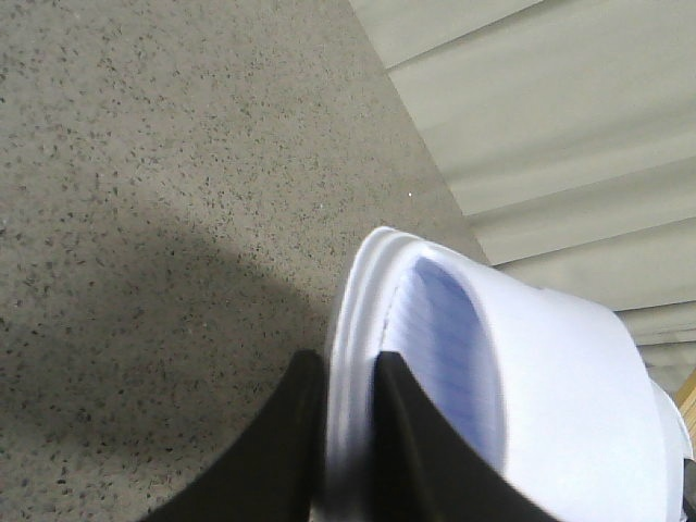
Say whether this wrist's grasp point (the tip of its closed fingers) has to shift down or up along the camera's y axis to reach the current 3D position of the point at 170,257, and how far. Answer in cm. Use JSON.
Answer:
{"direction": "up", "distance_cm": 2.5}

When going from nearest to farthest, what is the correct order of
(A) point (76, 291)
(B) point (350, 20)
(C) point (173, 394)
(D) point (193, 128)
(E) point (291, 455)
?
(E) point (291, 455) → (A) point (76, 291) → (C) point (173, 394) → (D) point (193, 128) → (B) point (350, 20)

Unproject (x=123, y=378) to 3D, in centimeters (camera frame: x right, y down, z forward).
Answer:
(-9.1, 5.6, 21.7)

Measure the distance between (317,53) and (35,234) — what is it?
290mm

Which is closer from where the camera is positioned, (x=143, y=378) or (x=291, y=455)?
(x=291, y=455)

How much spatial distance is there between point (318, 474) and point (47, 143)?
6.82 inches

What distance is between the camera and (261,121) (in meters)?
0.341

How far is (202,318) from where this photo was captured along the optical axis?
0.262 m

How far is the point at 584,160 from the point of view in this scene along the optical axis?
63.4 centimetres

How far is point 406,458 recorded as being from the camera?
0.076m

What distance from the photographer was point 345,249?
1.343 feet

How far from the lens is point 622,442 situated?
16.8 cm

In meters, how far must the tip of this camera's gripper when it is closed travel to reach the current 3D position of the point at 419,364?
0.049

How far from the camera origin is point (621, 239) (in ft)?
2.518

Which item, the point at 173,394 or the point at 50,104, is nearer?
the point at 50,104

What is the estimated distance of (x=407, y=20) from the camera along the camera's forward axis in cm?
51.7

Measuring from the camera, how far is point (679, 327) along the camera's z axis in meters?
0.883

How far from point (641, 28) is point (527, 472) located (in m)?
0.473

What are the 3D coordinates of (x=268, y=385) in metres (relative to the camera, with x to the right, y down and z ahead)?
(-0.044, 0.081, 0.296)

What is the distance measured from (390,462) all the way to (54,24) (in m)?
0.222

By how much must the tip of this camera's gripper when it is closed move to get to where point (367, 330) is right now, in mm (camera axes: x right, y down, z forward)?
(5, -13, 4)

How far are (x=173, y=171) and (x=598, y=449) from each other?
21.4 cm

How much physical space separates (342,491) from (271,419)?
0.027 meters

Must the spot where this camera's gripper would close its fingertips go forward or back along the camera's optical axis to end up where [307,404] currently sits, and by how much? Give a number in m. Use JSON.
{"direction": "back", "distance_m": 0.027}

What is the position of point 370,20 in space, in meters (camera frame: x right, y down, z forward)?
(0.021, -0.213, 0.523)

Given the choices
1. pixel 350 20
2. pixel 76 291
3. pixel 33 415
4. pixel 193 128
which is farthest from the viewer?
pixel 350 20

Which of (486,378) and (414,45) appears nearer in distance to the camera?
(486,378)
